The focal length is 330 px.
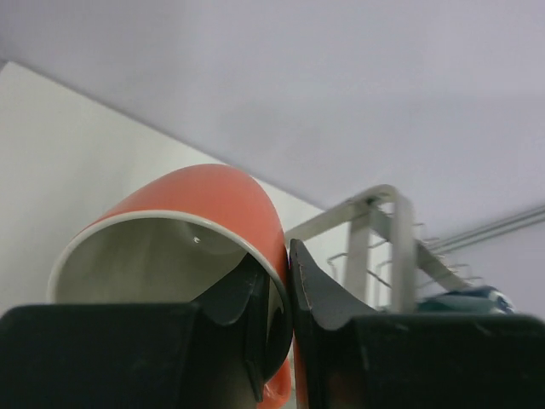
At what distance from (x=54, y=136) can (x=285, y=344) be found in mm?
583

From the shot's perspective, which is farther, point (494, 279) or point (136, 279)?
point (494, 279)

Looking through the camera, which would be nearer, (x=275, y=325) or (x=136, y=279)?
(x=275, y=325)

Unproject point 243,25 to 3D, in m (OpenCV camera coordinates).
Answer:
(-0.049, -0.262, 0.482)

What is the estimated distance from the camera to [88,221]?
516 mm

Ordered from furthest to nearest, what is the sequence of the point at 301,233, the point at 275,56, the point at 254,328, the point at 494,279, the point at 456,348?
1. the point at 494,279
2. the point at 275,56
3. the point at 301,233
4. the point at 254,328
5. the point at 456,348

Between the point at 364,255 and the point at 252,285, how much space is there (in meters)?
0.235

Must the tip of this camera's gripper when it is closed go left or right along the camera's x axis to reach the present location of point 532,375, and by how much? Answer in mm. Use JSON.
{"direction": "right", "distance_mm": 22}

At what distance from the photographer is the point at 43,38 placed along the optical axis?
0.510 meters

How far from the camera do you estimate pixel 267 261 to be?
0.340 feet

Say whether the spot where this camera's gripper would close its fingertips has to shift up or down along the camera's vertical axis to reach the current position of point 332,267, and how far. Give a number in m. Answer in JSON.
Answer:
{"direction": "down", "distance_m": 0.134}

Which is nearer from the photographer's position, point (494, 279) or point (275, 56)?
point (275, 56)

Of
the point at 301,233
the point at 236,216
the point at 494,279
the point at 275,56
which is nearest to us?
the point at 236,216

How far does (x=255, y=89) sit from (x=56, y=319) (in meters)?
0.585

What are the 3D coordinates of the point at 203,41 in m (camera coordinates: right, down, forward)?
(-0.112, -0.250, 0.506)

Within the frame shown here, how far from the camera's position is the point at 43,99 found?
550 millimetres

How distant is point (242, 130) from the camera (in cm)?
66.5

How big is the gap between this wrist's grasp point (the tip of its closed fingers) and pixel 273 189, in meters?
0.660

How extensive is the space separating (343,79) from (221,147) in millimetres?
290

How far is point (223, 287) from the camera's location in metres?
0.091

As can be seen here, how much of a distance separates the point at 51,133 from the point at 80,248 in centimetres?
53.4

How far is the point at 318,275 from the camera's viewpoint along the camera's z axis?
0.100 m

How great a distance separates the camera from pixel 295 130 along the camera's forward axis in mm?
660

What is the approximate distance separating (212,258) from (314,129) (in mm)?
515

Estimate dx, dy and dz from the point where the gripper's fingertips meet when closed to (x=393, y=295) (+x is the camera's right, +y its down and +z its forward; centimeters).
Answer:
(8.0, 4.3, 8.0)

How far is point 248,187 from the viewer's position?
149 mm

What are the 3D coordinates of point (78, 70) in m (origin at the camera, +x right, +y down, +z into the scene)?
(-0.335, -0.228, 0.557)
